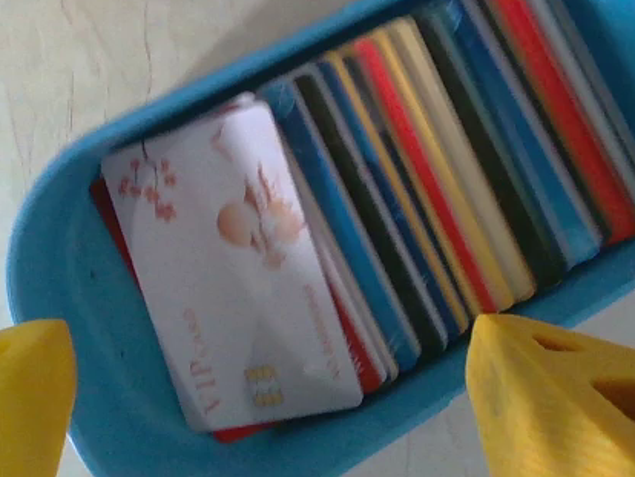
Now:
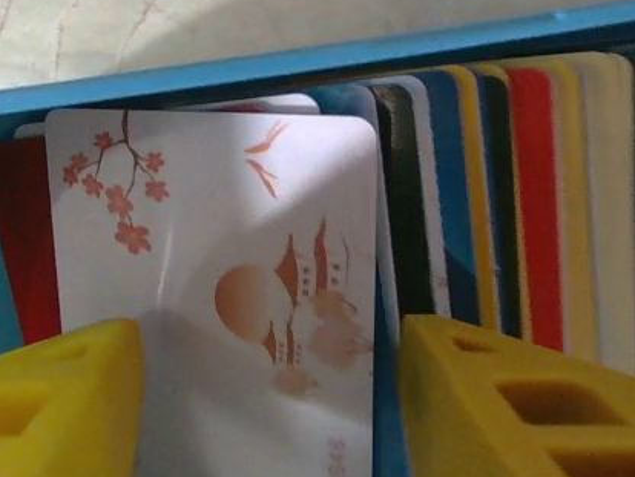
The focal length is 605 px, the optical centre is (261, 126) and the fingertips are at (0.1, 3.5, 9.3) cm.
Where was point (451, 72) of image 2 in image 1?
[329, 59]
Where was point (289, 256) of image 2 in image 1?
[248, 190]
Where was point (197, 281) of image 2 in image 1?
[205, 223]
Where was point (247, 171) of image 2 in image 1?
[213, 152]
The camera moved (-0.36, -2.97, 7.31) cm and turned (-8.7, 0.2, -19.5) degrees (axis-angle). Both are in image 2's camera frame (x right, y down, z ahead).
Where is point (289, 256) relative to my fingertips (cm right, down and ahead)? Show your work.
Match in image 1: (248, 190)
Lens distortion: small
Corrected for the turn = (248, 190) rotated by (8.7, -0.2, 19.5) degrees = (241, 91)
Shift in y = 91 − 256 = -165 px
Pixels from centre = 91 − 126 = -35 px
Depth = (focal length × move down − pixels from centre × move ahead) ÷ shift = (605 × (-2.97) − (-35) × 7.31) ÷ (-165) = (-1796.85 − (-255.85)) ÷ (-165) = -1541 ÷ (-165) = 9.3 cm
Right of the camera = (x − centre x) × depth ÷ focal length = (289 − 261) × 9.3 ÷ 605 = 0.4 cm
Down from the camera = (y − centre y) × depth ÷ focal length = (256 − 126) × 9.3 ÷ 605 = 2.0 cm
Offset = (right, down, depth) − fingertips = (0.4, 2.0, 9.3) − (0.1, 3.5, 9.3) = (0.3, -1.5, 0.0) cm
Between the fingers? maybe
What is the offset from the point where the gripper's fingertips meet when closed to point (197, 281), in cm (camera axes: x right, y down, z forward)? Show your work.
Match in image 1: (205, 223)
Lens distortion: small
Corrected for the turn = (205, 223) rotated by (8.7, -0.2, 19.5) degrees = (190, 108)
Shift in y = 108 − 281 = -173 px
Pixels from centre = 108 − 126 = -18 px
Depth = (focal length × move down − pixels from centre × move ahead) ÷ shift = (605 × (-2.97) − (-18) × 7.31) ÷ (-173) = (-1796.85 − (-131.58)) ÷ (-173) = -1665.27 ÷ (-173) = 9.6 cm
Right of the camera = (x − centre x) × depth ÷ focal length = (197 − 261) × 9.6 ÷ 605 = -1.0 cm
Down from the camera = (y − centre y) × depth ÷ focal length = (281 − 126) × 9.6 ÷ 605 = 2.5 cm
Offset = (right, down, depth) − fingertips = (-1.0, 2.5, 9.6) − (0.1, 3.5, 9.3) = (-1.1, -1.0, 0.3) cm
Between the fingers? maybe
